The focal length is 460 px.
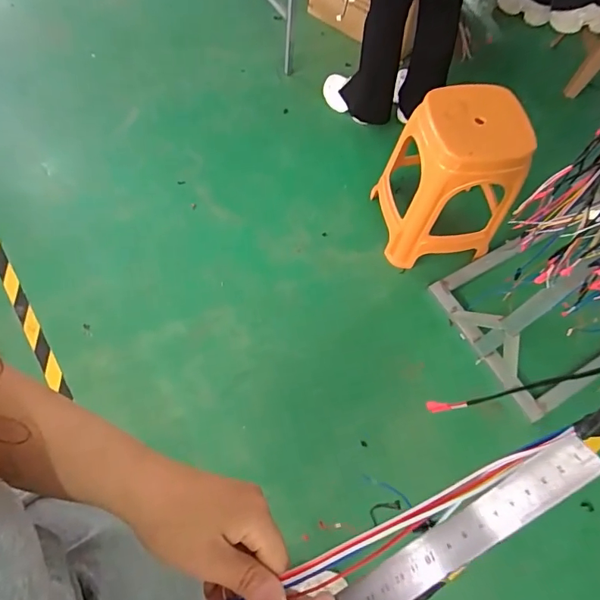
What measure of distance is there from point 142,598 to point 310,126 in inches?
64.84

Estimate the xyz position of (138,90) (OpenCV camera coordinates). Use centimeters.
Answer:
(-62.9, -81.4, 177.5)

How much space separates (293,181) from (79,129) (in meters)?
0.874

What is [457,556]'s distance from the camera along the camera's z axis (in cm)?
23.9

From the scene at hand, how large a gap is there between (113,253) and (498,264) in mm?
1228

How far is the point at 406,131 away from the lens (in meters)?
1.316

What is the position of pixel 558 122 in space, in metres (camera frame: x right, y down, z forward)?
(1.063, -0.730, 1.877)

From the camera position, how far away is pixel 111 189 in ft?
5.342

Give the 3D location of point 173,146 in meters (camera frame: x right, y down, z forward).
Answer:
(-0.462, -0.558, 1.662)

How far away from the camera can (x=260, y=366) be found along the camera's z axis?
133.2cm

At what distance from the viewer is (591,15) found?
169.5 cm

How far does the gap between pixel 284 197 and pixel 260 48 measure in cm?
65.4

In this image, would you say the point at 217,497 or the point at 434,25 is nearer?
the point at 217,497

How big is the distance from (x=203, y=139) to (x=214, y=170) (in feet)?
0.479

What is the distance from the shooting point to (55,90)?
180.4 cm

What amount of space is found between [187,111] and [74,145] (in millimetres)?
455

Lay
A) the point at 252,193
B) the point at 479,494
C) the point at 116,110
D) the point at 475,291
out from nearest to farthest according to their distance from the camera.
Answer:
the point at 479,494 → the point at 475,291 → the point at 252,193 → the point at 116,110

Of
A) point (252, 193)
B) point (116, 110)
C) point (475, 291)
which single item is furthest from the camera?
point (116, 110)

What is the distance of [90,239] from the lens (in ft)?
4.922

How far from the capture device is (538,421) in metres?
1.268

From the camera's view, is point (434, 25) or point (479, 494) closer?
point (479, 494)

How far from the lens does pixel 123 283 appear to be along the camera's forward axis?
1425 mm

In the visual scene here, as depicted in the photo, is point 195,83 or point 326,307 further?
point 195,83
